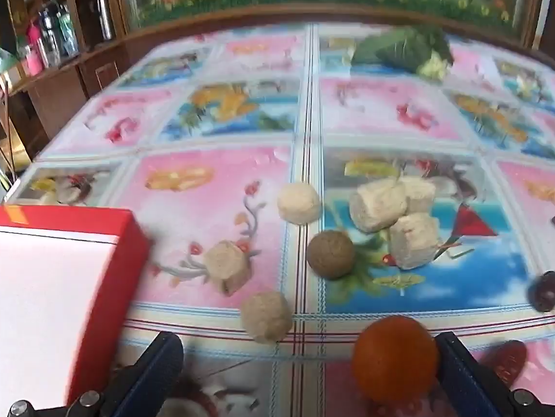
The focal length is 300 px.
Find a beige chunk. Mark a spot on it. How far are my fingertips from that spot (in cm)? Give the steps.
Where the fingertips would meet: at (307, 325), depth ≈ 13.1 cm
Beige chunk: at (414, 237), depth ≈ 12.9 cm
Ahead = object depth - fingertip depth = 12.9 - 13.1 = -0.2 cm
Right of the fingertips ≈ 4.8 cm
Down from the fingertips ≈ -3.9 cm
Distance = sqrt(ahead^2 + right^2 + down^2) = sqrt((-0.2)^2 + 4.8^2 + (-3.9)^2) = 6.2 cm
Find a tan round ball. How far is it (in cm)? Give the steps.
Position in the image: (331, 252)
Edge pixels: (306, 255), (355, 255)
Apparent size = 355 - 306 = 49 px
Physical size ≈ 2.2 cm
Distance = focal length * physical size / apparent size = 300 * 2.2 / 49 = 13.5 cm
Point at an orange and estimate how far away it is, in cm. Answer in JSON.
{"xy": [395, 358], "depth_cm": 9.0}
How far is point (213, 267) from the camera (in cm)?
13.1
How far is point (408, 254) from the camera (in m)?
0.131
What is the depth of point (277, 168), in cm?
19.2
